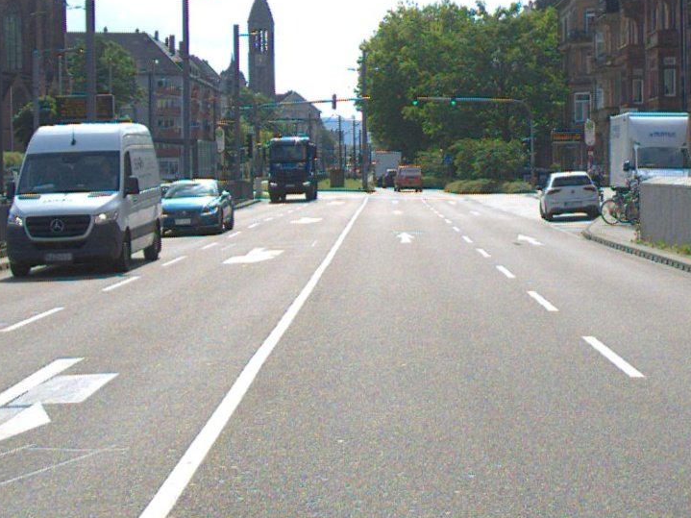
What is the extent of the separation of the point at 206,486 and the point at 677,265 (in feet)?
65.8

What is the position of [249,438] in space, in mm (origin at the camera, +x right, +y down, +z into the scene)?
(-561, 1010, 9310)

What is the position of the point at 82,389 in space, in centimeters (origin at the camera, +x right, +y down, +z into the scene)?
(-198, 93, 1201)

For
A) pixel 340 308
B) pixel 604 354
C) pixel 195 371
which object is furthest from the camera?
pixel 340 308

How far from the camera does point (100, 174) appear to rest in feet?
98.7

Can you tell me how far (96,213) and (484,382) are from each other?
17.1m

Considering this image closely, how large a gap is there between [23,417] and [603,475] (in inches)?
171

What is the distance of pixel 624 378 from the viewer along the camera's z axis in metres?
12.1

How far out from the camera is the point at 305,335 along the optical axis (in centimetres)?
1536

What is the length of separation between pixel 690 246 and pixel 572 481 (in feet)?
69.2

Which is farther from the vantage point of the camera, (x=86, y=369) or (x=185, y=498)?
(x=86, y=369)

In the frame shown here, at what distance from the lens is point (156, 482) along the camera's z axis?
8047 mm

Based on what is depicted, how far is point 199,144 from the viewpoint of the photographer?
64719 mm

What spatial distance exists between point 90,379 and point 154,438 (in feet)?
10.5

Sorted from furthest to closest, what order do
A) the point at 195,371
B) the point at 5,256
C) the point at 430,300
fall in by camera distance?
the point at 5,256, the point at 430,300, the point at 195,371

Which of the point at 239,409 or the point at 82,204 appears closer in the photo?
the point at 239,409

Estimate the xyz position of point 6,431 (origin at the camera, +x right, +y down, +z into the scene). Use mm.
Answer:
(-2111, 1022, 9977)

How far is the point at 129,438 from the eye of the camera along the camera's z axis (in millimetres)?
9567

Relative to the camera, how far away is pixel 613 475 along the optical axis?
8118 millimetres

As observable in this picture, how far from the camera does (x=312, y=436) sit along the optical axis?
9260mm

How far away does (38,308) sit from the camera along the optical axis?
20667mm

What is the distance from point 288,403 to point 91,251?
17581mm

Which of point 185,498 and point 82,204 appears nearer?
point 185,498
